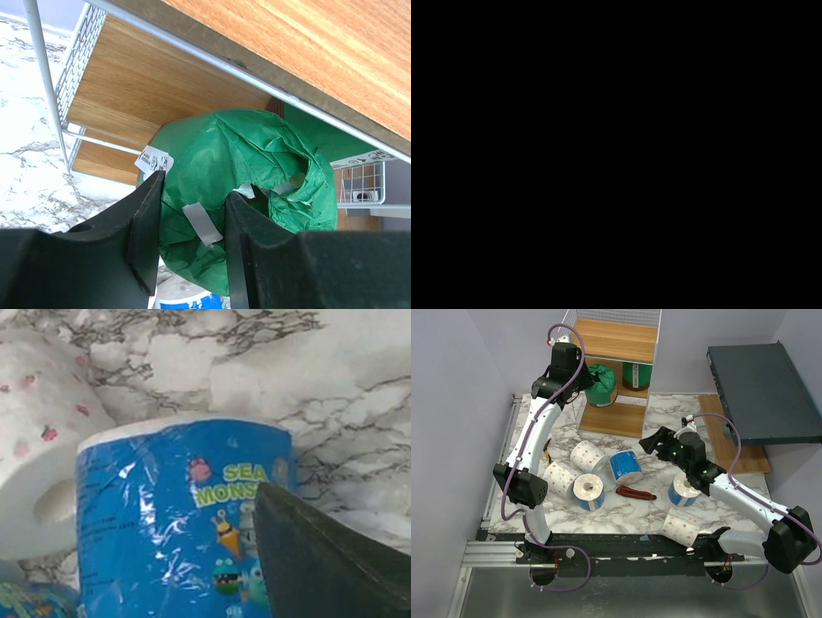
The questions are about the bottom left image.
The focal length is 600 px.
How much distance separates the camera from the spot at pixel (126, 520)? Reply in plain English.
26.5cm from the camera.
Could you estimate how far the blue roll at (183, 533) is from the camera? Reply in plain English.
25.6cm, roughly.
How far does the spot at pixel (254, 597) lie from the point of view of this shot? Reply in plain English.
Maybe 25.5cm.
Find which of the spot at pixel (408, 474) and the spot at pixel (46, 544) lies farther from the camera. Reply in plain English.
The spot at pixel (46, 544) is farther.
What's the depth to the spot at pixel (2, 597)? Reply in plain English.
Its depth is about 35.2cm.
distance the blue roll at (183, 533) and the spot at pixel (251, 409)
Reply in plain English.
Roughly 12.9cm in a straight line.
